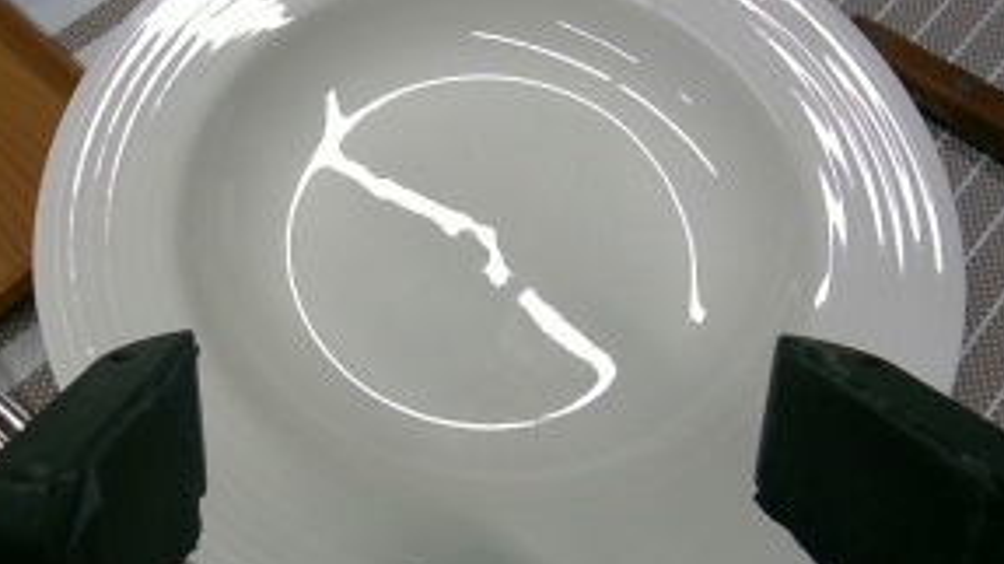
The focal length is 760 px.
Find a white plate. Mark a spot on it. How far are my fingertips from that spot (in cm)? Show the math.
Where the fingertips would meet: at (475, 372), depth ≈ 11.2 cm
White plate: at (495, 155), depth ≈ 21.2 cm
Forward = object depth - fingertip depth = 21.2 - 11.2 = 10.0 cm
Right of the fingertips ≈ 1.3 cm
Down from the fingertips ≈ -5.4 cm
Distance = √(forward² + right² + down²) = √(10.0² + 1.3² + (-5.4)²) = 11.4 cm
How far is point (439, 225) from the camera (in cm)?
20.4
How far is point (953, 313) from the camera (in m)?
0.164
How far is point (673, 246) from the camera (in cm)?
19.9
